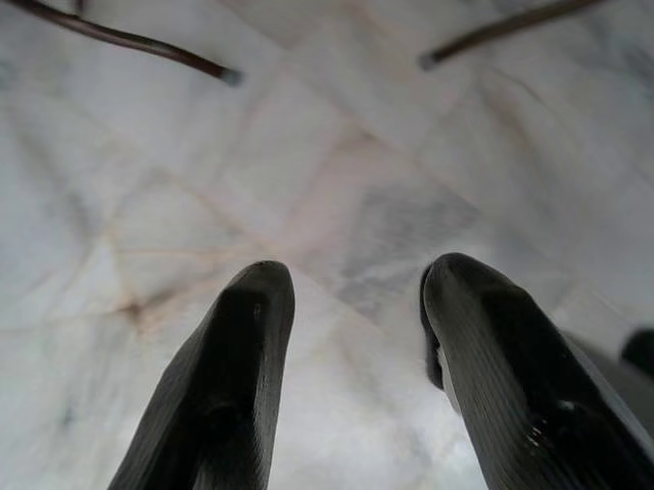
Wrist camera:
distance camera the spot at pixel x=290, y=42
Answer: 79 cm
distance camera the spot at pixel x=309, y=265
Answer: 69 cm
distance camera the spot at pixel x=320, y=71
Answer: 78 cm
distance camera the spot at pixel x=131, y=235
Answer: 76 cm
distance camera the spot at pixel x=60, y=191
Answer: 79 cm
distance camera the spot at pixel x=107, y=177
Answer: 79 cm
